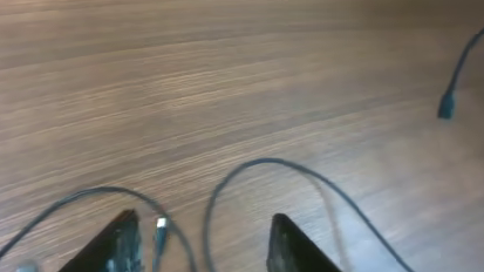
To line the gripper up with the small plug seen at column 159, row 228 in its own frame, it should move 4.4 centimeters left and 18.3 centimeters down.
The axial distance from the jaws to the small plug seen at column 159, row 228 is 18.1 centimeters.
